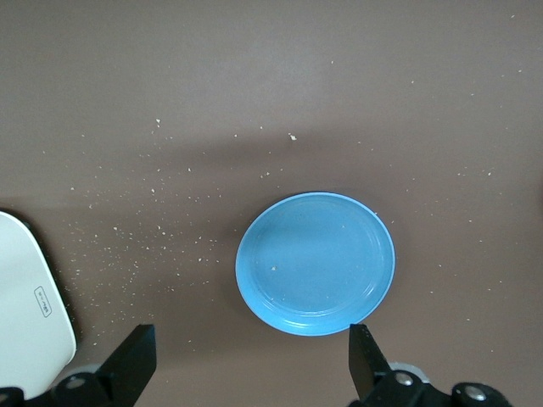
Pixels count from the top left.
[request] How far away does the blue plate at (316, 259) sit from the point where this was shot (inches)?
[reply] 16.7 inches
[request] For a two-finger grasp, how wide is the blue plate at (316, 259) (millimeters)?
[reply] 197 millimeters
